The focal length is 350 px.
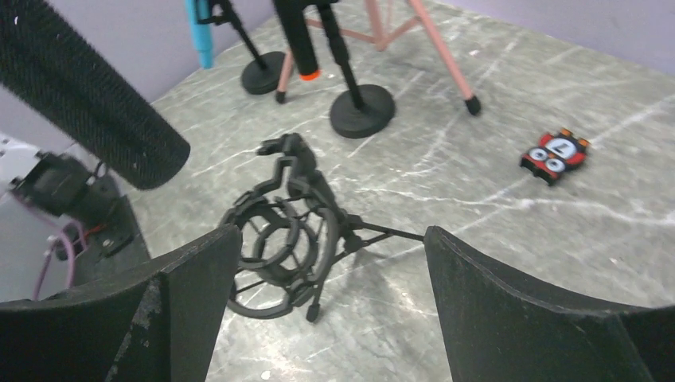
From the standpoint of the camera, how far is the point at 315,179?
11.11 inches

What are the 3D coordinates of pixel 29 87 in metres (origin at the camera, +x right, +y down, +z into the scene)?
(-0.127, -0.041, 0.138)

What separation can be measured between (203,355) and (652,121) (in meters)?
0.545

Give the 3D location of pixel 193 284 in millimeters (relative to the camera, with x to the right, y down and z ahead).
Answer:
(-45, 29, 104)

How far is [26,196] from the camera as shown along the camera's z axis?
49.1 centimetres

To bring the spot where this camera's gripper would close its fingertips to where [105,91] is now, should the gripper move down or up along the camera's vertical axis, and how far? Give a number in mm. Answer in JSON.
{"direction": "up", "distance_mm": 63}

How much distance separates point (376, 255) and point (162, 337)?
1.177 ft

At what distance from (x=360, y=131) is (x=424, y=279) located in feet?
0.812

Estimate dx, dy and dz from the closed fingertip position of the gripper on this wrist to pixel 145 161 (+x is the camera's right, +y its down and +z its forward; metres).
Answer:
(-0.095, -0.033, 0.026)

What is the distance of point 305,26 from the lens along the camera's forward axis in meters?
0.432

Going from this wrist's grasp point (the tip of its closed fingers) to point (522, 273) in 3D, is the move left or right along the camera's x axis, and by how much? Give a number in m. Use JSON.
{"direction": "right", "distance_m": 0.053}

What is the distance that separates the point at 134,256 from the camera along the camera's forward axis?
54.6 cm

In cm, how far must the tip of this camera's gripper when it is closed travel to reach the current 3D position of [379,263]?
28.9

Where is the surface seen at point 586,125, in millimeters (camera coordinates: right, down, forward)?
(315, -83, 445)

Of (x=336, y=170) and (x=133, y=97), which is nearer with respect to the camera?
(x=133, y=97)

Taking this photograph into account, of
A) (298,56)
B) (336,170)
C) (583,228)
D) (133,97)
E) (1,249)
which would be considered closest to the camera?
(133,97)

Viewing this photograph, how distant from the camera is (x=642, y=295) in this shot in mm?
330

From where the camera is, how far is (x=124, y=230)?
577 mm

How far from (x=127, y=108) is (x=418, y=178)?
373 mm

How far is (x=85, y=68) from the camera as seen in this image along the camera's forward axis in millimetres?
146

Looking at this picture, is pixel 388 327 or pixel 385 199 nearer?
pixel 388 327

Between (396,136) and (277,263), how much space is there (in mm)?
357

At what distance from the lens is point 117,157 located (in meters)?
0.168

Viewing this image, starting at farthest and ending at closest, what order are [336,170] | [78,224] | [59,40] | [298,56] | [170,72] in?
1. [170,72]
2. [78,224]
3. [336,170]
4. [298,56]
5. [59,40]

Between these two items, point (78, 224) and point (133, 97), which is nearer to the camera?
point (133, 97)

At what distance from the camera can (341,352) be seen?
1.252 ft

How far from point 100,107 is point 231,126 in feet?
1.716
